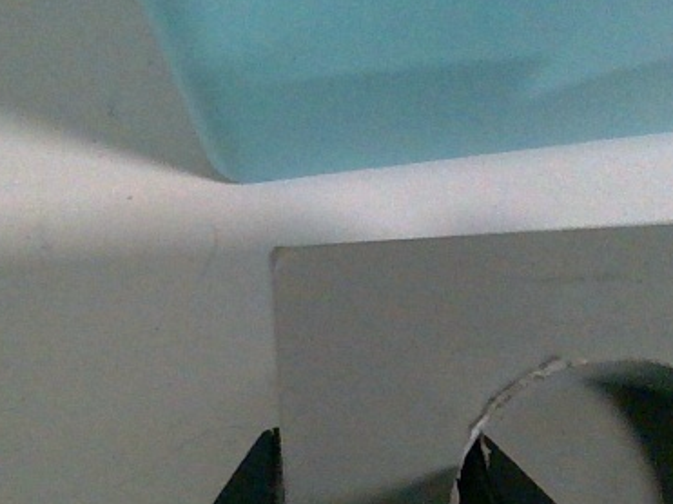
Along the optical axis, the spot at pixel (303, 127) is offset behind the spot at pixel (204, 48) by 3.7 centimeters.
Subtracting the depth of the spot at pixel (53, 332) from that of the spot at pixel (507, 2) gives -5.2 centimeters.
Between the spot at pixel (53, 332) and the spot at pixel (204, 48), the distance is 8.9 centimeters.
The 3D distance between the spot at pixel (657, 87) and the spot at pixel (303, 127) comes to 8.1 centimeters.
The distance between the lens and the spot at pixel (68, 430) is 16.8 centimeters.
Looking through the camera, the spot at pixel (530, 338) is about 9.8 centimeters away.
